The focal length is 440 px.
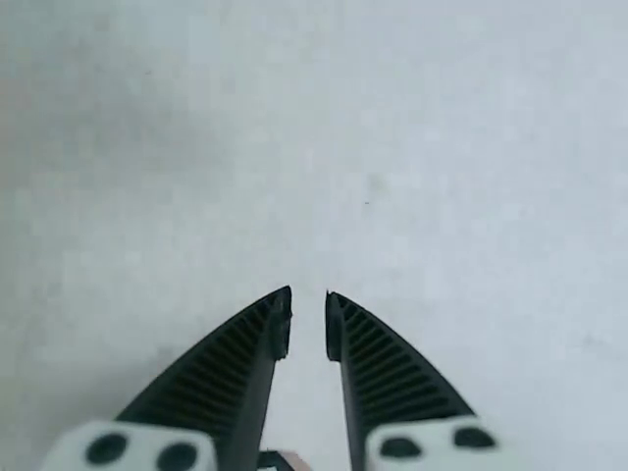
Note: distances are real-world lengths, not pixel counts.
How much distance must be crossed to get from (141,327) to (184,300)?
0.092 ft

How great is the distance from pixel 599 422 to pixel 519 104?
0.624 feet

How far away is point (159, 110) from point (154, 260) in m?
0.073

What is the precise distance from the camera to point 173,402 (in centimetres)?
8.8

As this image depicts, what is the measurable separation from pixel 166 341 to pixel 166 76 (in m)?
0.134

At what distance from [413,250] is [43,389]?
214 mm

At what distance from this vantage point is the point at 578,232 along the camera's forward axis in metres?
0.220

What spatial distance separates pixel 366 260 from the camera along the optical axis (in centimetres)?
22.5

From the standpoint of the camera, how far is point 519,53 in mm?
195

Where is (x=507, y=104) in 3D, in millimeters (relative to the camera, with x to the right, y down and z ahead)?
(90, -57, 202)

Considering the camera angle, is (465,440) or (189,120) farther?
(189,120)

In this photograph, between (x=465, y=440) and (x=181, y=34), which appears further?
(x=181, y=34)

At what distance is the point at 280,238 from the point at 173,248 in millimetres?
54

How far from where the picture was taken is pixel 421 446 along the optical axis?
0.074m

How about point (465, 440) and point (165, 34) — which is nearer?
point (465, 440)

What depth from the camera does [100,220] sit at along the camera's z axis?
218mm

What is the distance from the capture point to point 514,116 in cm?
20.3

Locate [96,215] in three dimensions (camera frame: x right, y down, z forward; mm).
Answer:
(-103, -7, 217)

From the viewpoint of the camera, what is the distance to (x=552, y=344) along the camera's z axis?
0.239 meters

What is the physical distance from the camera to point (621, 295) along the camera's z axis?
231mm

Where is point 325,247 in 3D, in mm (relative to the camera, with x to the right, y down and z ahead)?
(9, 9, 223)
